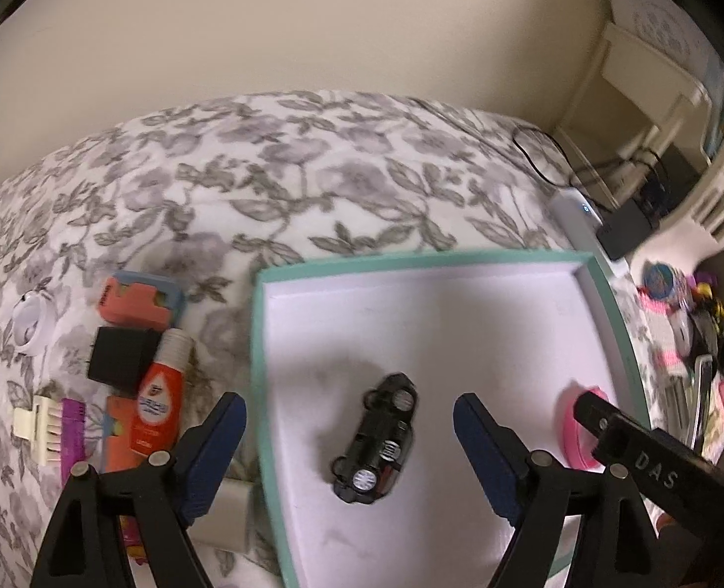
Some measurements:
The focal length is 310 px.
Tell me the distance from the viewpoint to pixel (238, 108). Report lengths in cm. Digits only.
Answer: 32.2
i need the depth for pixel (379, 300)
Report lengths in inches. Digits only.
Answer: 8.1
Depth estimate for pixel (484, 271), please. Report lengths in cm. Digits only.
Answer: 22.2
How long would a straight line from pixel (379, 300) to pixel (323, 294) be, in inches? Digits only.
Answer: 1.5
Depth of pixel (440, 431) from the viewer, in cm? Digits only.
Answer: 17.0
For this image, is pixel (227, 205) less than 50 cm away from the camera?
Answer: yes
